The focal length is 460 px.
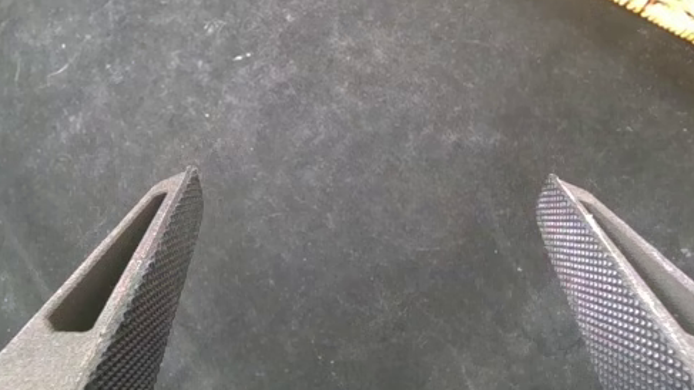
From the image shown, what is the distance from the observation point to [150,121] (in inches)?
10.72

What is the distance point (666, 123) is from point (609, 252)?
0.532ft

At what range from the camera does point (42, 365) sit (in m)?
0.07

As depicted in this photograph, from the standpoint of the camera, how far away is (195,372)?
0.732ft

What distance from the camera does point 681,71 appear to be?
0.23 meters

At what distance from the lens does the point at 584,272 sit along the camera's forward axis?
0.10 meters

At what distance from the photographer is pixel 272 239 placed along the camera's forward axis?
23.7cm

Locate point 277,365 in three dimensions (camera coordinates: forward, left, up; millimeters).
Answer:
(217, 33, -81)

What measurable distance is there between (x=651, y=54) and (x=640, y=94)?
0.02 meters

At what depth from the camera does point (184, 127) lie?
267 millimetres

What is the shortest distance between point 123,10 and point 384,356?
27.2cm

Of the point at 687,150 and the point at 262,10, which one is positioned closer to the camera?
the point at 687,150

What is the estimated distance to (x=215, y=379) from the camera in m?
0.22

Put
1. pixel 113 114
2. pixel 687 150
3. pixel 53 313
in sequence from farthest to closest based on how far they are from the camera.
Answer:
pixel 113 114, pixel 687 150, pixel 53 313

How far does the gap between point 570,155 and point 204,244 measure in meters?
0.19

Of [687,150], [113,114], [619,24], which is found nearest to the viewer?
[687,150]

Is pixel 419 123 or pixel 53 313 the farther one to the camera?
pixel 419 123

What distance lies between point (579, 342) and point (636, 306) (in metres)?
0.13

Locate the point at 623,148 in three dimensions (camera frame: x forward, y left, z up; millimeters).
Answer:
(219, -129, 21)

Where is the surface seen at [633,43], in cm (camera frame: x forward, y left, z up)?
(23.4, -14.2, 7.5)

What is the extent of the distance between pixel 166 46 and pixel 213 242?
0.436 ft

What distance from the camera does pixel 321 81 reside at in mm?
259

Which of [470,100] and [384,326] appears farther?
[470,100]
